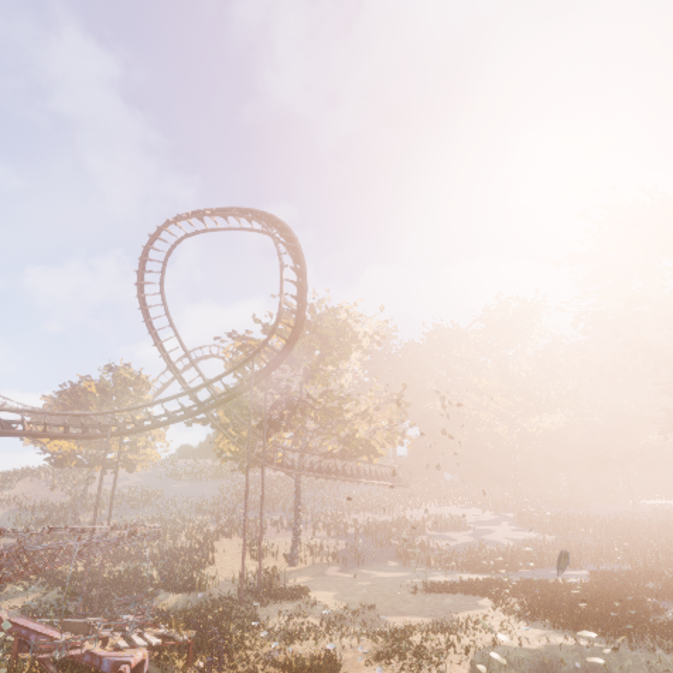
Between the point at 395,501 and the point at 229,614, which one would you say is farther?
the point at 395,501

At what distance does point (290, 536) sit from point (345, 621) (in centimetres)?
2362

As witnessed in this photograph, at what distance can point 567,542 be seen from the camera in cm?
3802

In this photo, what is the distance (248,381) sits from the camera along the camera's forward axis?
87.3 feet

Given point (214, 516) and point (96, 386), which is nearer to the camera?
point (96, 386)

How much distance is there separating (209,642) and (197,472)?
200 ft

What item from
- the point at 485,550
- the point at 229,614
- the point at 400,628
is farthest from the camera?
the point at 485,550

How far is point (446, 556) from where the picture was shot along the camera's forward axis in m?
33.0

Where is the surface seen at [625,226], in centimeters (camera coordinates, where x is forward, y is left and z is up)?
(5935, -3783, 1422)

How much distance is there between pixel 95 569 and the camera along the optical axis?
32545mm

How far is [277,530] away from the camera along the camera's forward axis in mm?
42379

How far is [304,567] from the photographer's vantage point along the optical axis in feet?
105

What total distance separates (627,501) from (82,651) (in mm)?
91273

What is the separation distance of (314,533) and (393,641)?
2798cm

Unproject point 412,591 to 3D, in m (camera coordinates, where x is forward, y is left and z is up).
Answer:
(22.19, -3.72, -12.62)

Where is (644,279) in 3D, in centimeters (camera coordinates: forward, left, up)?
(5838, -3962, 726)

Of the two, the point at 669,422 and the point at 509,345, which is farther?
the point at 509,345

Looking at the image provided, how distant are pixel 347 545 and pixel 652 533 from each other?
1100 inches

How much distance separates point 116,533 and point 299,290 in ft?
104

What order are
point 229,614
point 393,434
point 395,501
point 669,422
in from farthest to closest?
point 395,501 → point 669,422 → point 393,434 → point 229,614

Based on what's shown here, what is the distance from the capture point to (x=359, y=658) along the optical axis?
1386 centimetres

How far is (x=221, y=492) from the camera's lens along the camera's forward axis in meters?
59.6

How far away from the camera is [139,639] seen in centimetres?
1413
